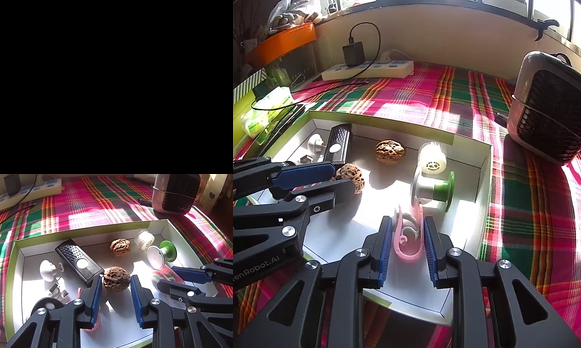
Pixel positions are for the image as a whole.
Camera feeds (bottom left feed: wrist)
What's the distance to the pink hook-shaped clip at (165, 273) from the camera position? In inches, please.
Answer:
Looks like 5.9 in.
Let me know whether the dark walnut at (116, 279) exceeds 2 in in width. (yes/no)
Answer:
No.
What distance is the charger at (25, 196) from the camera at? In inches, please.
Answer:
Close to 9.4 in.
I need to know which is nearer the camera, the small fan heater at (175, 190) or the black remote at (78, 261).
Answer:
The black remote is nearer.
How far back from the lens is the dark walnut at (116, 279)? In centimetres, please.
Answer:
The camera is 11.1 cm from the dark walnut at (116, 279).
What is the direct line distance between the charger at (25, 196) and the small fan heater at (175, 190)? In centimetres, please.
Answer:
Close to 37.3 cm.
